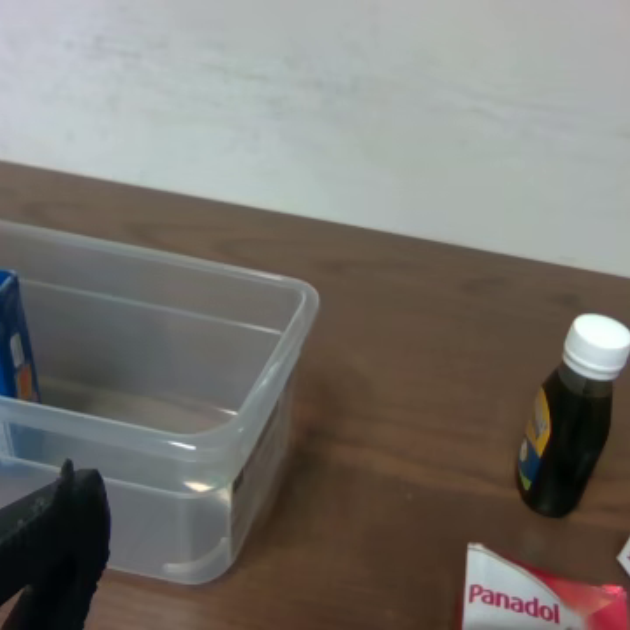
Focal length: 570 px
Input: If you use the bottle as a reference, is the container seen at (168, 333) on the left or the right in the photo?
Output: left
Input: Is the white cap seen at (599, 340) under 7 cm wide? (yes/no)
Output: yes
Input: is the white cap seen at (599, 340) left or right of the container seen at (168, 333) in this picture?
Output: right
Input: Would a 2 cm gap between the fingers be wide enough for the bottle? (yes/no)
Output: no
Input: in the photo, does the red Panadol packet have to go down or up to get to the container seen at (168, 333)?
Output: up
Input: Quick one: in the image, is the red Panadol packet right of the container seen at (168, 333) or left of it?
Output: right
Input: What vertical direction in the picture is the white cap seen at (599, 340) from the red Panadol packet, up or down?
Output: up
